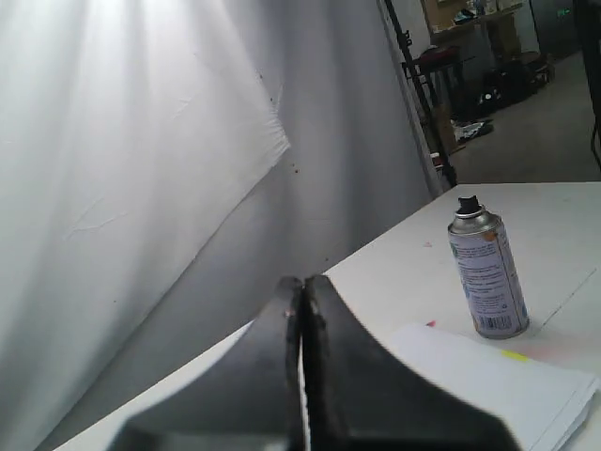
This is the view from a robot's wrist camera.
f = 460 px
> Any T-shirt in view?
No
